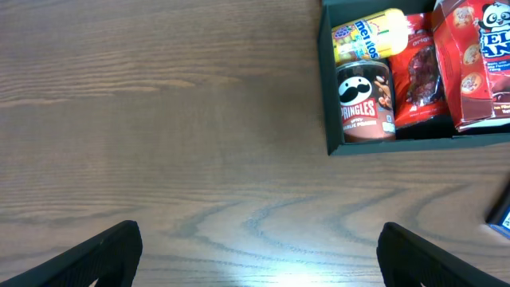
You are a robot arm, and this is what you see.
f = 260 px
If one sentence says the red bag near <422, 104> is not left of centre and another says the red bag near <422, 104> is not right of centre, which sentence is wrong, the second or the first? The second.
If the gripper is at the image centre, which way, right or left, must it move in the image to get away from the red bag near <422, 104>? Left.
